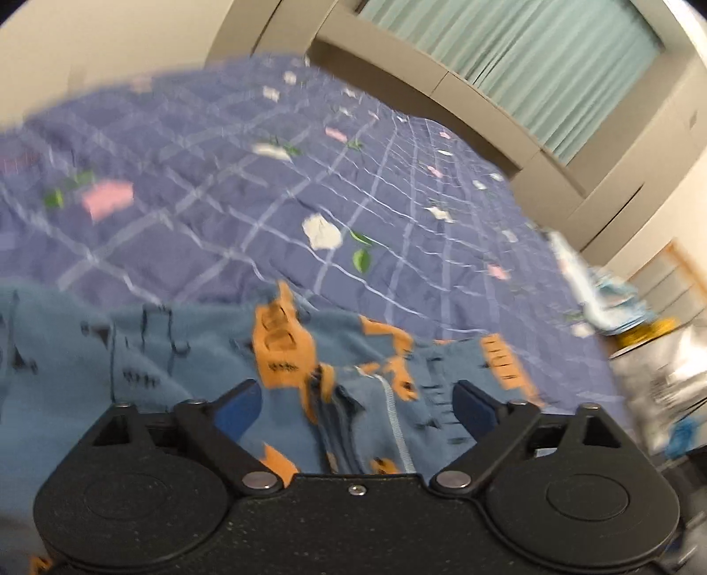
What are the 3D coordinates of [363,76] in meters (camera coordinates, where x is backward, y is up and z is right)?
(-1.535, 1.275, 0.028)

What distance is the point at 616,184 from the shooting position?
1517 millimetres

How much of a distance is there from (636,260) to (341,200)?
2308mm

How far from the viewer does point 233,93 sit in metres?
0.441

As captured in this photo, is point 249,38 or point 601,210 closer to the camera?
point 249,38

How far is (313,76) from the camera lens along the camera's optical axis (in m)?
0.860

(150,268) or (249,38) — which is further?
(249,38)

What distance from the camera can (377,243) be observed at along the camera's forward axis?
34.1 cm

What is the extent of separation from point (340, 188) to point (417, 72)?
1477 mm

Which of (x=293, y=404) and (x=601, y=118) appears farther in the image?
(x=601, y=118)

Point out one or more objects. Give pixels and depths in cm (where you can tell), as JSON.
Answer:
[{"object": "white bag", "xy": [663, 381]}, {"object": "purple checked bedspread", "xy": [265, 186], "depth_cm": 30.6}, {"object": "blue pants", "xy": [177, 354], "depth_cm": 14.2}]

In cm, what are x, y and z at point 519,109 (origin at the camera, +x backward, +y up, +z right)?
(-174.3, 130.8, 108.3)

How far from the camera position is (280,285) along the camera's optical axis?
21.6 centimetres

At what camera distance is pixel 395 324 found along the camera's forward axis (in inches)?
11.08

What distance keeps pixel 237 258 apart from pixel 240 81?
1.668 feet

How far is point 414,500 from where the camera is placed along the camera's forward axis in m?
0.054

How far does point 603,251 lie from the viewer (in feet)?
6.017

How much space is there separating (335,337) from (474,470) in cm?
17.0
